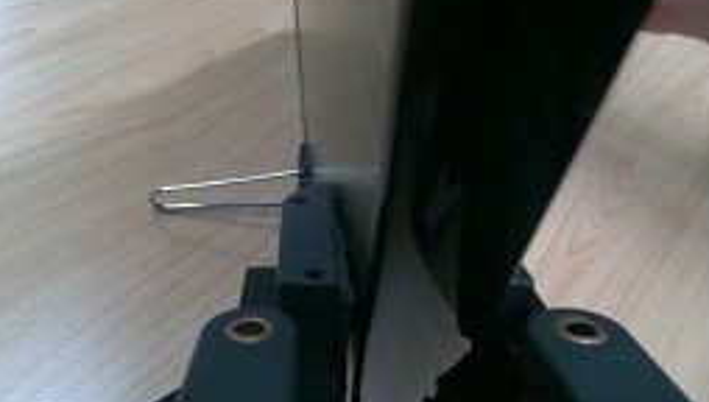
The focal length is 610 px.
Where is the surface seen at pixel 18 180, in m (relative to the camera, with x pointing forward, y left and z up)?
(0.260, 0.150, 0.009)

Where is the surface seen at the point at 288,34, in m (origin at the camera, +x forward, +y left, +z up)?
(0.382, 0.042, 0.103)

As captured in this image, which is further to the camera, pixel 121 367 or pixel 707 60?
pixel 707 60

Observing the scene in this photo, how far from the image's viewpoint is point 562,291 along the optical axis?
33.0cm

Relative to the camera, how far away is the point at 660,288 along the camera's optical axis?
0.357 meters

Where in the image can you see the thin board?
[394, 174]

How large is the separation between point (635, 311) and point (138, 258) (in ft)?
0.866

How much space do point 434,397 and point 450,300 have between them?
0.074ft

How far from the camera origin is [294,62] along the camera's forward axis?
368 millimetres

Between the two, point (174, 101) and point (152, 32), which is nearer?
point (174, 101)

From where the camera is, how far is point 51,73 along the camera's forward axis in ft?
0.989

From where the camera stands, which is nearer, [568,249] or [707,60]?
[568,249]

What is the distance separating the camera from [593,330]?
7.8 cm

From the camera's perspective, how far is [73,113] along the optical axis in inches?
11.47

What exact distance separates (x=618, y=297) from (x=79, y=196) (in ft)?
0.936

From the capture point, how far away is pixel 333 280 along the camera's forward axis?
0.276ft

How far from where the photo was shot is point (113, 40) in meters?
0.329
